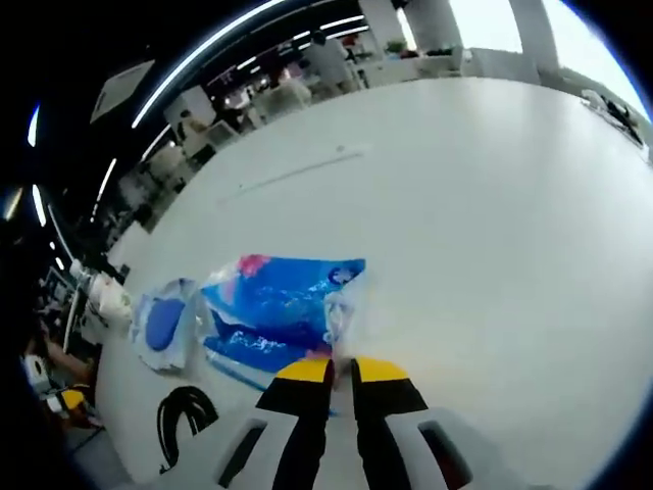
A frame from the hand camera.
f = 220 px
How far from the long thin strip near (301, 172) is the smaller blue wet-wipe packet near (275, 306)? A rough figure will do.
~0.24 m
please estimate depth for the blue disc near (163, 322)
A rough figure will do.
~0.20 m
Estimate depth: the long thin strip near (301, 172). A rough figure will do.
~0.32 m
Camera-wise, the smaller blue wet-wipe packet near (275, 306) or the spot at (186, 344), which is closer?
the smaller blue wet-wipe packet near (275, 306)
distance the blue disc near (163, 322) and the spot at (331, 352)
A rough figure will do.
~0.24 m
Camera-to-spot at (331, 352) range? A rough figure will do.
~0.12 m
